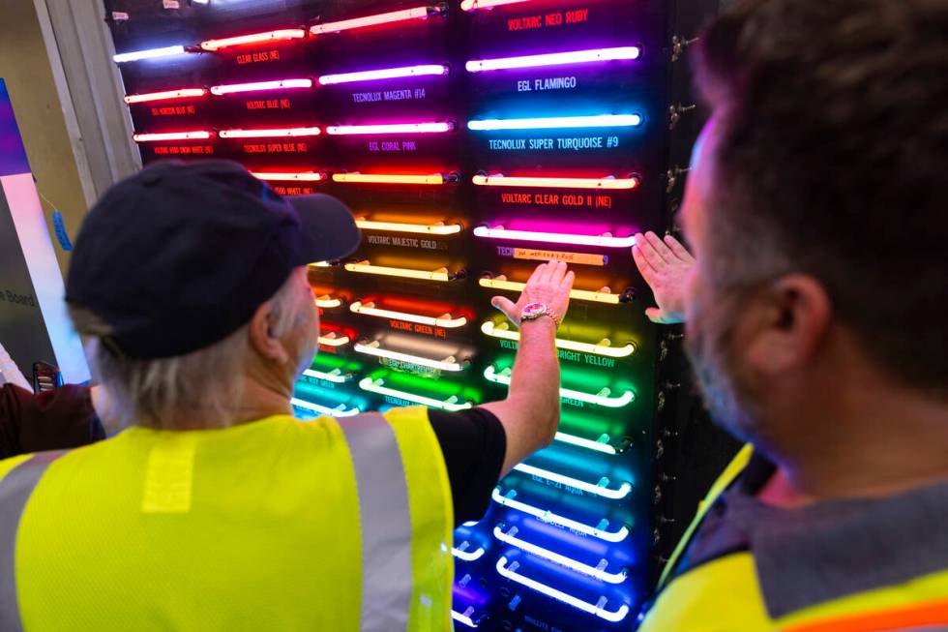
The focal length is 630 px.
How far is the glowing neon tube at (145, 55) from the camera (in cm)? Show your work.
Edge pixels: (113, 59), (185, 49)
Real span ≈ 33.0 cm
Span in the image = sqrt((185 - 113)^2 + (59 - 49)^2) = 73 px
Distance from the camera = focal length * real span / span in the image = 630 * 33.0 / 73 = 284.8 cm
